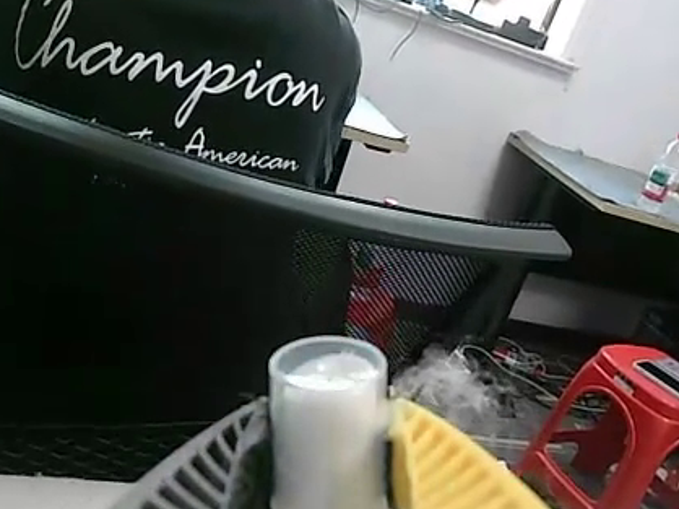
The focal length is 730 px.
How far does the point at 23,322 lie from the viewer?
1.949 feet

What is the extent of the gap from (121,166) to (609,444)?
1498 millimetres

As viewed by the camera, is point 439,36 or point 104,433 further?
point 439,36

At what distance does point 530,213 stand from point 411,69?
59.4cm

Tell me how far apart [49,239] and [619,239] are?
2093 millimetres

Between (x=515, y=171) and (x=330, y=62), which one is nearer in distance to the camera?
(x=330, y=62)

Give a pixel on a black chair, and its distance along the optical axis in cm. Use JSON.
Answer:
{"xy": [160, 278], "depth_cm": 58.6}

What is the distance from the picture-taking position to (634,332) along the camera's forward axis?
8.225 ft

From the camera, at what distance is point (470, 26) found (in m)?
2.182

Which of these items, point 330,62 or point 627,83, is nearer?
point 330,62

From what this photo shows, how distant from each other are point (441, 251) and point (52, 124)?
0.910 feet

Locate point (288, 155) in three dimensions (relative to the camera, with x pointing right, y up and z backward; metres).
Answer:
(-0.057, 0.110, -0.816)

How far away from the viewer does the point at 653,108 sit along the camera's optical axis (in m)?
2.383

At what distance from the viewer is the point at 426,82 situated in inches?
88.38

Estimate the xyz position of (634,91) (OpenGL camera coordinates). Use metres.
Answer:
(0.949, 0.522, -2.351)

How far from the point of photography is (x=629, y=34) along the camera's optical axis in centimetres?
227.0

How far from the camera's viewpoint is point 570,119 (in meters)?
2.360

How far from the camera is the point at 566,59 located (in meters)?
2.270
